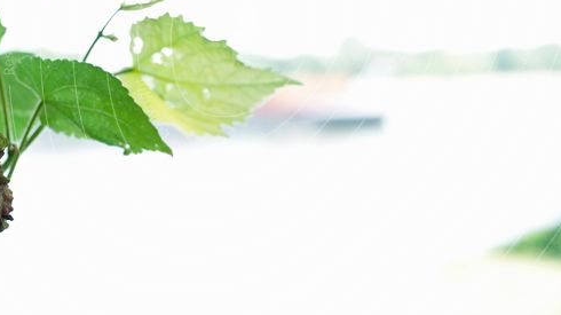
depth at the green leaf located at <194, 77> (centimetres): 58
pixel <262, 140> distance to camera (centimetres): 60
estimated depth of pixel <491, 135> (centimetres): 65
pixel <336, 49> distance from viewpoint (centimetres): 61
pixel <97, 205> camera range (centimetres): 61
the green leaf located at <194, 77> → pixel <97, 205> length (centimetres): 8
